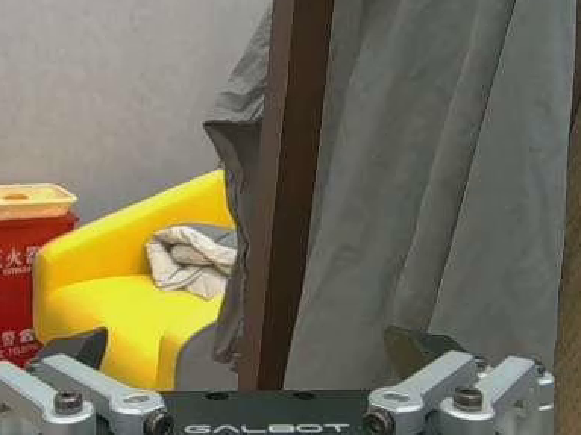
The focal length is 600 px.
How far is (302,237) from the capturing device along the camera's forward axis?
0.526 m

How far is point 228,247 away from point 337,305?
52.24 inches

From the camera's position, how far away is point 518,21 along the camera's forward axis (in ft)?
0.979

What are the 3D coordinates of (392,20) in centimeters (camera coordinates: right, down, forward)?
(7.0, -13.7, 42.3)

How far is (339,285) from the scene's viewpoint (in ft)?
1.445

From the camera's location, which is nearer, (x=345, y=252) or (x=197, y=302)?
(x=345, y=252)

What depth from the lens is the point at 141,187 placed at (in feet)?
7.259

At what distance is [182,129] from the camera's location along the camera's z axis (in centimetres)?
228.8

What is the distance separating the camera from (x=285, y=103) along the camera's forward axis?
1.653 ft

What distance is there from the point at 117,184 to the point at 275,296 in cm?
173.2

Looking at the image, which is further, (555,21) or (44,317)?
(44,317)

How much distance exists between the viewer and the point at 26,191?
1.839 m

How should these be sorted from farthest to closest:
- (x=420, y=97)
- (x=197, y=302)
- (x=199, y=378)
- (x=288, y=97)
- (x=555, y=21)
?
(x=197, y=302) > (x=199, y=378) > (x=288, y=97) > (x=420, y=97) > (x=555, y=21)

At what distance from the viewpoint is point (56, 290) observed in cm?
174.3

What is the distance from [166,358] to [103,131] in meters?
1.049

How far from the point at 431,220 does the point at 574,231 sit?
7.8cm

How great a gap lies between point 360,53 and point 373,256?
15.4cm

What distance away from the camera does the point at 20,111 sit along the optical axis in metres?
1.838

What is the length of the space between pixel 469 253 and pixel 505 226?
2.1 centimetres

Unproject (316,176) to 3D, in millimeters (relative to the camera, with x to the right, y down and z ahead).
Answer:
(21, -35, 517)

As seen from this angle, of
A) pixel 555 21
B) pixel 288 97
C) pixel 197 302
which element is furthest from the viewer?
pixel 197 302

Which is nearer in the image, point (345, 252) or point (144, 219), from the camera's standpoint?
point (345, 252)

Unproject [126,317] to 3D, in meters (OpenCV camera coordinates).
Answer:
(-0.430, 0.263, 1.540)
